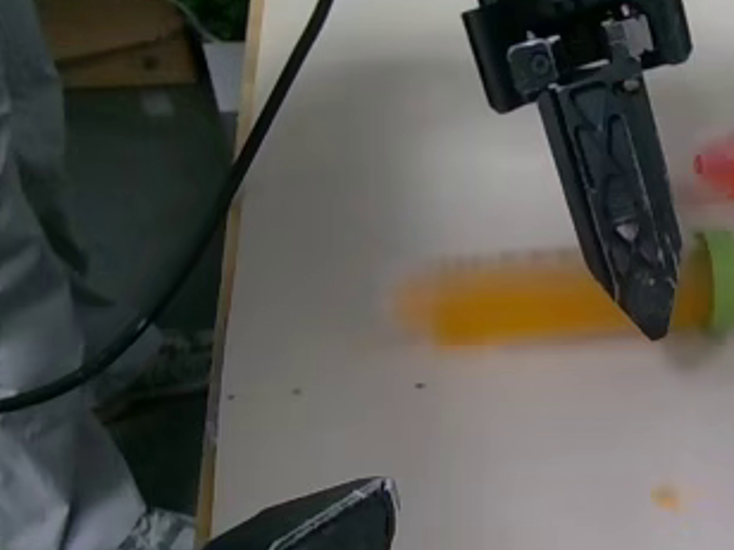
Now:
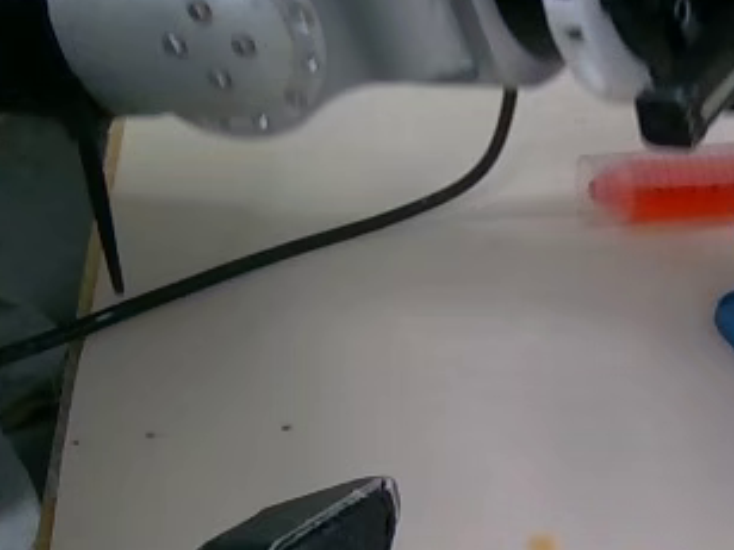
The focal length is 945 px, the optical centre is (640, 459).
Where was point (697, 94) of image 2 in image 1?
moved
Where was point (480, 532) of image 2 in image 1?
[607, 482]
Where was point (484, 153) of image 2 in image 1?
hidden
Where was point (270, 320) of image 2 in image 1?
[398, 288]
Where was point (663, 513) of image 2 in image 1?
out of view
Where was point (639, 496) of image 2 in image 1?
out of view
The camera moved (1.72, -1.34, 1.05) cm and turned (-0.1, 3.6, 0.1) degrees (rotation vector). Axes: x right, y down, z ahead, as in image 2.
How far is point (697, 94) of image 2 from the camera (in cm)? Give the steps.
In image 1: it moved, so can't triangulate
Depth ≈ 20.2 cm
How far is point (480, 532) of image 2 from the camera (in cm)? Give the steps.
In image 1: (607, 482)
Lens distortion: small
With the camera's turn undone = (607, 482) rotated by (0.1, -3.6, -0.1) degrees = (547, 481)
Disparity in x = 547 - 480 = 67 px
Pixels from centre = 547 - 640 = -93 px
Depth = (focal length * move right - pixels from centre * move ahead) / disparity = (945 * 1.72 - (-93) * 1.05) / 67 = (1625.4 - (-97.65)) / 67 = 1723.05 / 67 = 25.7 cm
